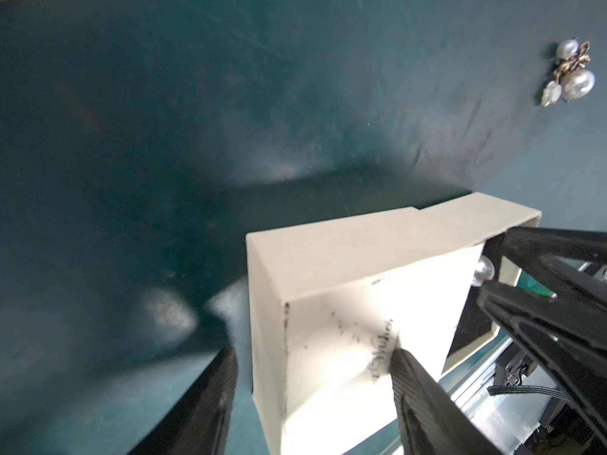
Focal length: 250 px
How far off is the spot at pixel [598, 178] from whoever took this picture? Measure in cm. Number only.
21.0

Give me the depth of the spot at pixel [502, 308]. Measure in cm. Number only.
11.5

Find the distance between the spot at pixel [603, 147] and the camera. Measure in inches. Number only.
7.5

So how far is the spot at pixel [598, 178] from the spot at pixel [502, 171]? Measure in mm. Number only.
161

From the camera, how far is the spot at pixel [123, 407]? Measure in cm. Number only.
9.5

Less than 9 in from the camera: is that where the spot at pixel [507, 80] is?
Yes.

